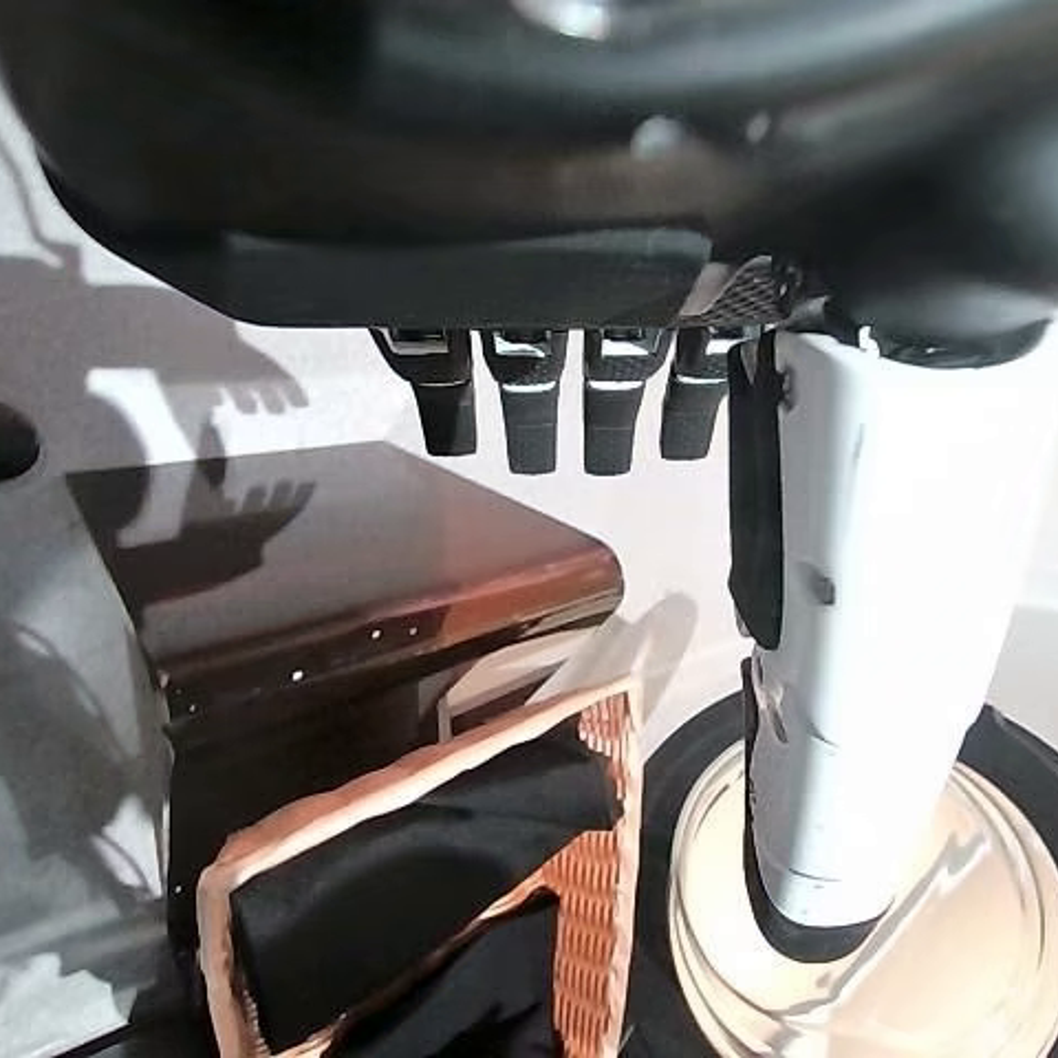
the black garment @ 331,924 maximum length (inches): 7.8
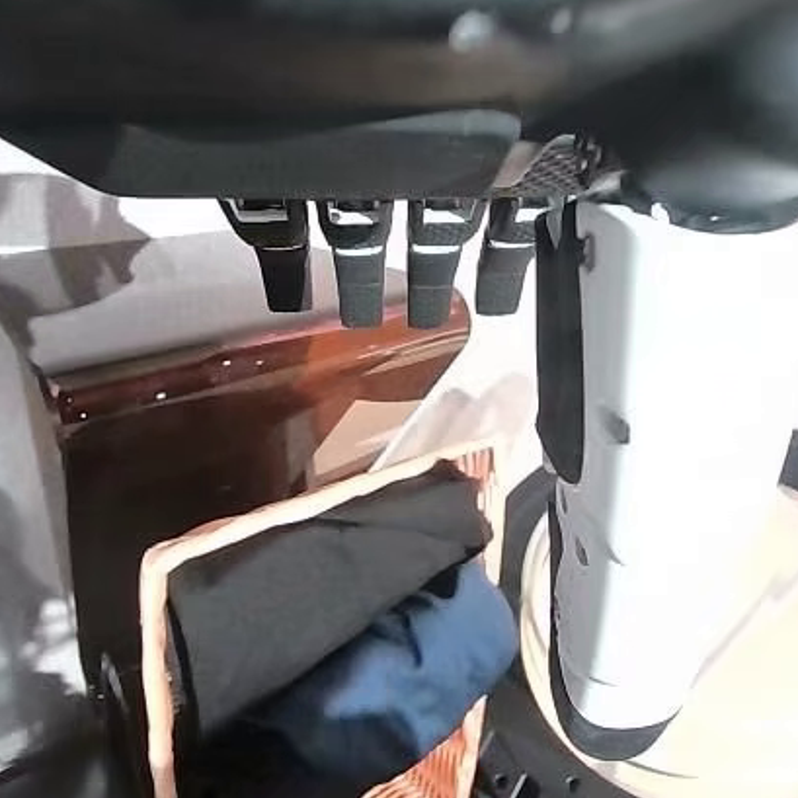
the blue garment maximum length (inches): 6.3
